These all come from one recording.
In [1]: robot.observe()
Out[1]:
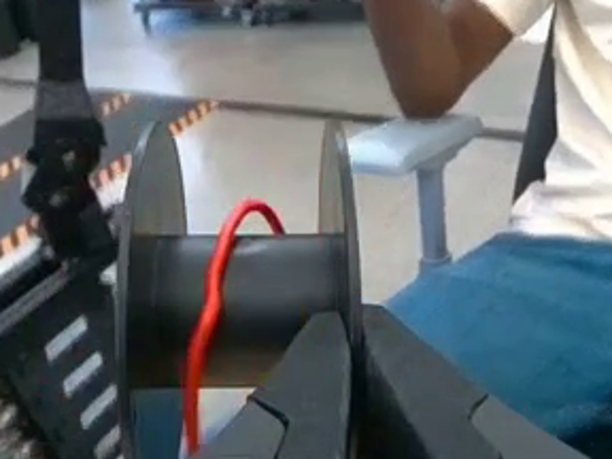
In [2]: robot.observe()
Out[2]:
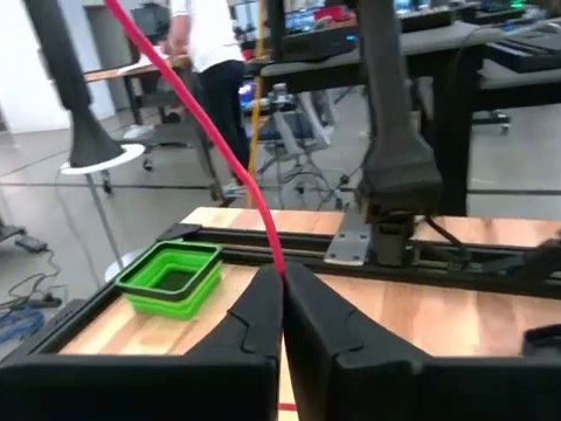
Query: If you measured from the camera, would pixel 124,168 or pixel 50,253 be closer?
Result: pixel 50,253
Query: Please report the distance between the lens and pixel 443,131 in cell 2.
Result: 0.81 m
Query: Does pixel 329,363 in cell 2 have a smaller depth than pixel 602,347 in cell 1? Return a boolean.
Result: true
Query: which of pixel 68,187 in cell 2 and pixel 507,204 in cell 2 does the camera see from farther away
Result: pixel 68,187 in cell 2
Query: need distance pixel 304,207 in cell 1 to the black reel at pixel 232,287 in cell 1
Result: 2.00 m
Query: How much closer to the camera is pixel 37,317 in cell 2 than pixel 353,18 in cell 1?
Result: 1.75 m
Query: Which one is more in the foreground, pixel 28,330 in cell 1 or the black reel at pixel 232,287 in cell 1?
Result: the black reel at pixel 232,287 in cell 1
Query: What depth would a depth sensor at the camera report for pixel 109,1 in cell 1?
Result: 4.83 m
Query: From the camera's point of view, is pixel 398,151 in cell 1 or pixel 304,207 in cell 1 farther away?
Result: pixel 304,207 in cell 1
